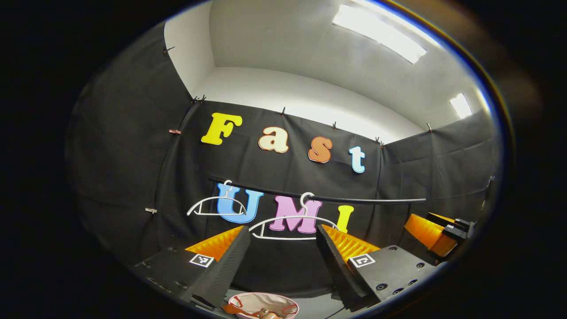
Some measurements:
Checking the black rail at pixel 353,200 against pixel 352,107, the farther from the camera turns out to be pixel 352,107.
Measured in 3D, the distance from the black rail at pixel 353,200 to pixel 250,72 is 2.727 m.
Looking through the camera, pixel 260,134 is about 1.085 m away.
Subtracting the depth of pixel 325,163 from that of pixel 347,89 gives 0.887 m.
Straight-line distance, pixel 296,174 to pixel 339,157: 0.406 m.
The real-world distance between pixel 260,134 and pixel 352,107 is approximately 1.566 m.
